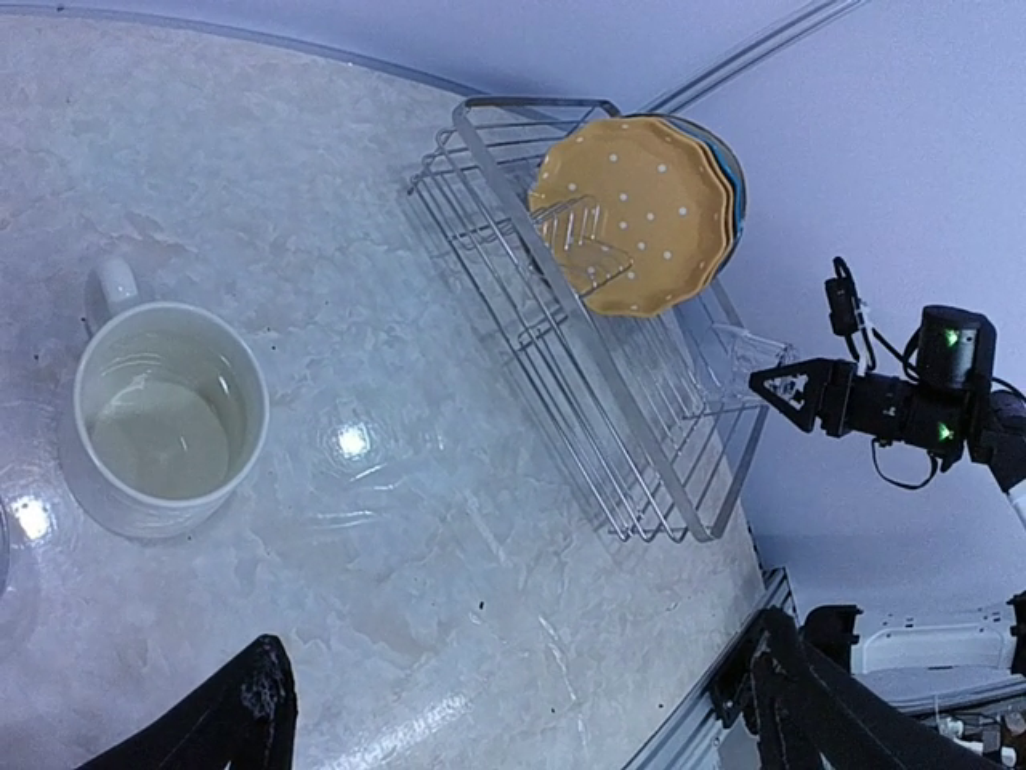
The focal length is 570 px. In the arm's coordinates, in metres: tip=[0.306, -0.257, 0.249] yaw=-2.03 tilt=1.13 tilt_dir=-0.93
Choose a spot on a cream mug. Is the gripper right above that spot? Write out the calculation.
Cream mug: pixel (165, 416)
Spot straight below the gripper: (206, 641)
Offset right in the picture: about -0.043 m
Offset up in the picture: about 0.116 m
Picture right, in the arm's axes = (cos(yaw), sin(yaw)) = (cos(-2.03), sin(-2.03)) = (-0.443, -0.896)
Picture up, in the arm's axes = (-sin(yaw), cos(yaw)) = (0.896, -0.443)
Move = offset right * picture right + offset up * picture up = -0.043 * (-0.443, -0.896) + 0.116 * (0.896, -0.443) = (0.123, -0.013) m
Goal = tip + move = (0.306, -0.257) + (0.123, -0.013) = (0.429, -0.270) m
Distance to move = sqrt(0.123^2 + (-0.013)^2) = 0.124 m
Lined up (within 0.02 m)? 0.124 >= 0.02, so no
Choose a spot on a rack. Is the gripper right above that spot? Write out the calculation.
Rack: pixel (653, 445)
Spot straight below the gripper: (206, 641)
Offset right in the picture: about 0.262 m
Offset up in the picture: about 0.150 m
Picture right, in the arm's axes = (cos(yaw), sin(yaw)) = (cos(-2.03), sin(-2.03)) = (-0.443, -0.896)
Picture up, in the arm's axes = (-sin(yaw), cos(yaw)) = (0.896, -0.443)
Move = offset right * picture right + offset up * picture up = 0.262 * (-0.443, -0.896) + 0.150 * (0.896, -0.443) = (0.018, -0.301) m
Goal = tip + move = (0.306, -0.257) + (0.018, -0.301) = (0.324, -0.558) m
Distance to move = sqrt(0.018^2 + (-0.301)^2) = 0.302 m
Lined up (within 0.02 m)? 0.302 >= 0.02, so no
